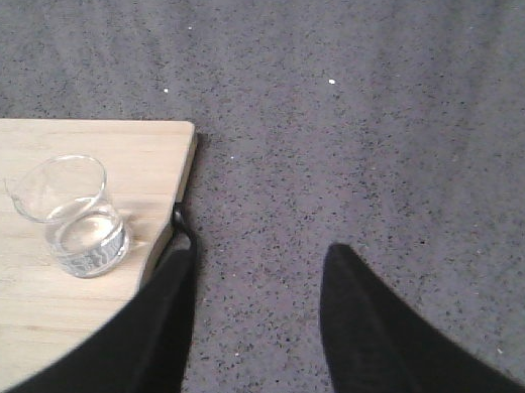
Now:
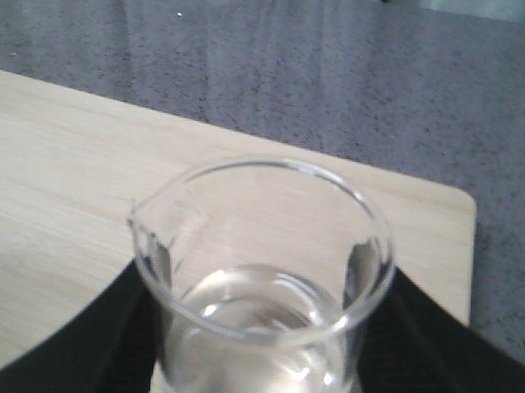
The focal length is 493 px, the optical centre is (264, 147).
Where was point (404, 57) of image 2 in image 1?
[181, 21]
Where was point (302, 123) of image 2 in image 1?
[109, 96]
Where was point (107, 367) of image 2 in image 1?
on the gripper
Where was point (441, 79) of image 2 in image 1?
[204, 34]
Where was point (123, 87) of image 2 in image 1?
out of view
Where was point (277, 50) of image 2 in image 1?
[90, 39]
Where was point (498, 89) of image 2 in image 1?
[239, 33]
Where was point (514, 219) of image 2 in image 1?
[226, 126]
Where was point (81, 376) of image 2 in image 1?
on the gripper
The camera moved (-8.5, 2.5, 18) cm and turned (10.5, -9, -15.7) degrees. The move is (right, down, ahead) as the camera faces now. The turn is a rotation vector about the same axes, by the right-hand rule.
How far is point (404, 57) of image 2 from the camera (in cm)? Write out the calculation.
In image 1: (181, 21)
Lens distortion: small
Corrected for the turn = (181, 21) rotated by (-10.5, 9, 15.7) degrees = (283, 107)
Shift in x = 283 - 404 = -121 px
Pixels from centre = 283 - 264 = 19 px
Depth = (focal length · move right - pixels from centre · move ahead) / shift = (493 · (-8.5) - 19 · 18) / (-121) = (-4190.5 - 342) / (-121) = -4532.5 / (-121) = 37.5 cm
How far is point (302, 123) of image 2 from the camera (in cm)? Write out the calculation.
In image 1: (109, 96)
Lens distortion: small
Corrected for the turn = (109, 96) rotated by (-10.5, 9, 15.7) degrees = (197, 158)
Shift in x = 197 - 302 = -105 px
Pixels from centre = 197 - 264 = -67 px
Depth = (focal length · move right - pixels from centre · move ahead) / shift = (493 · (-8.5) - (-67) · 18) / (-105) = (-4190.5 - (-1206)) / (-105) = -2984.5 / (-105) = 28.4 cm
